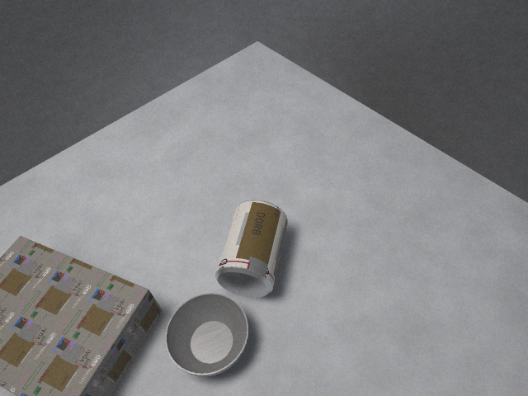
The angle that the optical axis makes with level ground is 52°.
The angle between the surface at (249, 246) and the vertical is 84°.
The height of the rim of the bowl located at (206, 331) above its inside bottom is 33 millimetres.
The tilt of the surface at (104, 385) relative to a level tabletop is 90°.
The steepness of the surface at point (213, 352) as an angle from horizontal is 0°.
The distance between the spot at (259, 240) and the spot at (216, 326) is 122 millimetres.
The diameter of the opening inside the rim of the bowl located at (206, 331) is 95 millimetres.
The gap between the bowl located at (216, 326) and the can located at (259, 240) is 16 millimetres.
